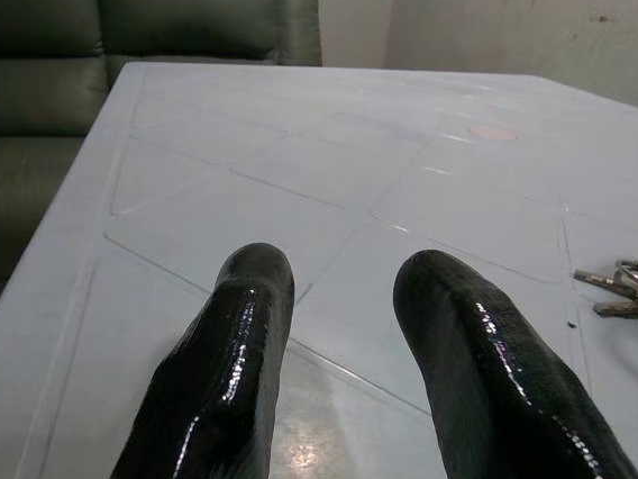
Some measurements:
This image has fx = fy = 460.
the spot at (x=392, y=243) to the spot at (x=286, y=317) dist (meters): 0.160
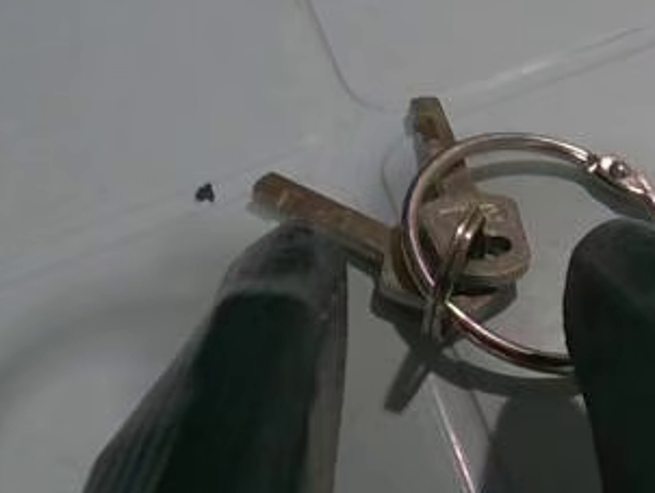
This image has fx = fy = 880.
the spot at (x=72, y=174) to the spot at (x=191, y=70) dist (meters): 0.026
